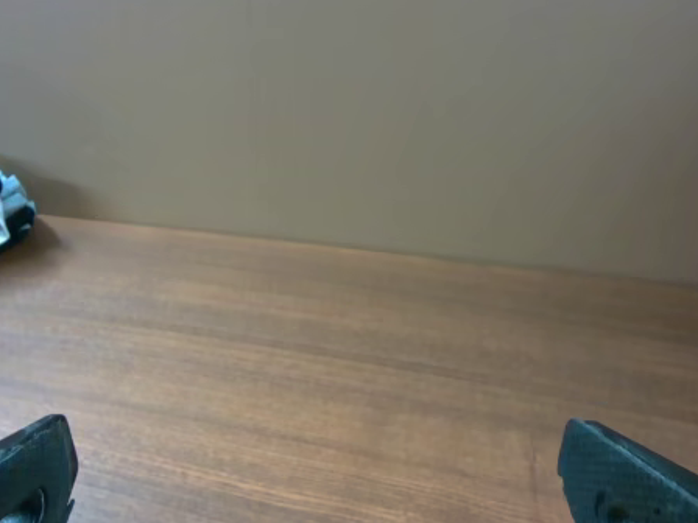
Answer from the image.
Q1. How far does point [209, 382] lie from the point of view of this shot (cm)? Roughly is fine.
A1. Around 40 cm.

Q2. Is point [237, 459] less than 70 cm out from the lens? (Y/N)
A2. Y.

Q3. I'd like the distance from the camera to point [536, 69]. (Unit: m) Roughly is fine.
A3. Around 0.52 m.

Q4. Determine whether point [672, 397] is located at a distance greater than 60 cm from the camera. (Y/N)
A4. N.

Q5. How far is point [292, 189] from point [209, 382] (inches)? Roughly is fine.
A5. Around 12 in.

